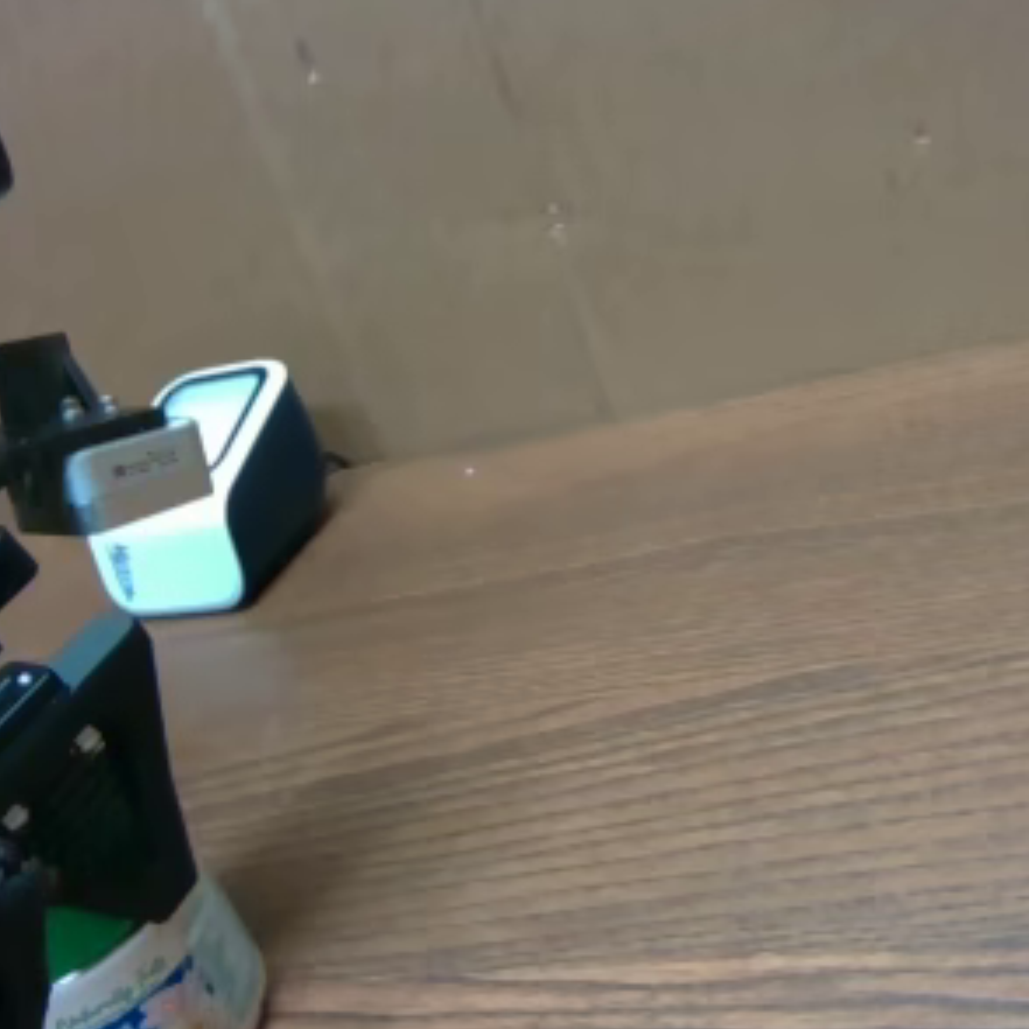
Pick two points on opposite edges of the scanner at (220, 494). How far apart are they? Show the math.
Actual span ≈ 14.2 cm
Edges: (162, 615), (283, 367)
Apparent span = √((283 − 162)² + (615 − 367)²) = 276 px
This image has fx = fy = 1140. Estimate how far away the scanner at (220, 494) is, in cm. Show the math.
Distance = focal length × actual span ÷ apparent span = 1140 × 14.2 ÷ 276 = 58.7 cm
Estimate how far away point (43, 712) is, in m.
0.240
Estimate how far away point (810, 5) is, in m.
0.532
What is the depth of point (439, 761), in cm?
41.7
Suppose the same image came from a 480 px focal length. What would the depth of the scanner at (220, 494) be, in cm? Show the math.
Distance = focal length × actual span ÷ apparent span = 480 × 14.2 ÷ 276 = 24.7 cm
